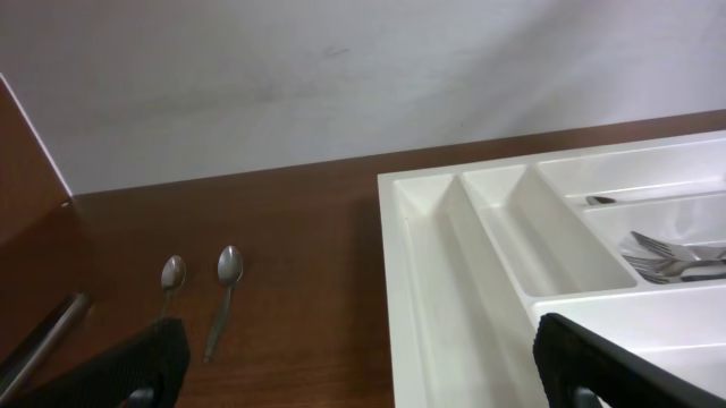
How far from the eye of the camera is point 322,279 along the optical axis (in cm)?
37.3

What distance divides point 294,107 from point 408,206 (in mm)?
276

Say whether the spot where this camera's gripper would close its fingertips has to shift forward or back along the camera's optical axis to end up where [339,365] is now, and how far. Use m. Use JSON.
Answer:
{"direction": "forward", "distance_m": 0.188}

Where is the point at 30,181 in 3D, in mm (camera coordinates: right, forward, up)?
(-545, 594, 37)

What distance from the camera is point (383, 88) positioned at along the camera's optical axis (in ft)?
1.894

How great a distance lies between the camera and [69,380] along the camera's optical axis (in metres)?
0.062

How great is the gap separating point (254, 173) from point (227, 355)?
381 millimetres

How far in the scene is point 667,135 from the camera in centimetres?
54.2

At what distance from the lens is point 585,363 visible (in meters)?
0.074

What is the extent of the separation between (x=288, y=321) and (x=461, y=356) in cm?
15.1

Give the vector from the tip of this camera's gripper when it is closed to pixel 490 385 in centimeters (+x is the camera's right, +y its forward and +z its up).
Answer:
(8.7, 15.5, -9.0)

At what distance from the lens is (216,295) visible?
1.221 ft

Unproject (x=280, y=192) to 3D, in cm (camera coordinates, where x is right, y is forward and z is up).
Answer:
(-12.6, 55.8, 1.9)

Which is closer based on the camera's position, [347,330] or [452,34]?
[347,330]

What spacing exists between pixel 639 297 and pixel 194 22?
613mm

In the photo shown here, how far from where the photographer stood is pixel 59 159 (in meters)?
0.633

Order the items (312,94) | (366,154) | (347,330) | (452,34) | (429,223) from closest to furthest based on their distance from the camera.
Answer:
(347,330), (429,223), (452,34), (312,94), (366,154)

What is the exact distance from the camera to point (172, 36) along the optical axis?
0.540 metres

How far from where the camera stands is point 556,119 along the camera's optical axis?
60.3 centimetres

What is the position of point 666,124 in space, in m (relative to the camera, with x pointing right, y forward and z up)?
(0.480, 0.578, 0.128)

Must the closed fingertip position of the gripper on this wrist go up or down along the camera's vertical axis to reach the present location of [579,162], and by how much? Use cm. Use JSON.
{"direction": "up", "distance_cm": 8.2}

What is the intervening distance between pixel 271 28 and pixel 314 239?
1.063ft

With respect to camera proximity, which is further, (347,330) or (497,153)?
(497,153)

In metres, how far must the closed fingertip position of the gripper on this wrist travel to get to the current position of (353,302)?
0.251

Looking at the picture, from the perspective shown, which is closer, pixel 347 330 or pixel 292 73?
pixel 347 330

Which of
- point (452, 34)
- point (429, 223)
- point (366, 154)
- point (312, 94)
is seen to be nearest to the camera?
point (429, 223)

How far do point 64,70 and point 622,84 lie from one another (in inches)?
34.39
